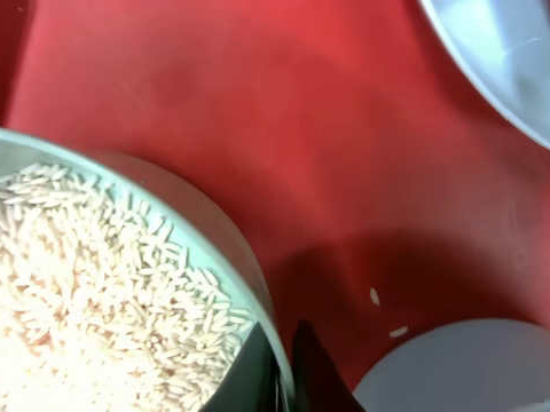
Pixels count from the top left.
The camera is separated from point 536,193 by 4.5 inches.
In camera coordinates, point 2,374 has a depth of 4.3 inches.
Point 225,144 appears at a camera distance of 4.2 inches.
Point 160,283 sits 4.2 inches from the camera.
Measured point to point, point 160,283 and point 163,104 are 2.0 inches apart.
In camera coordinates, point 18,89 has a depth of 4.0 inches.
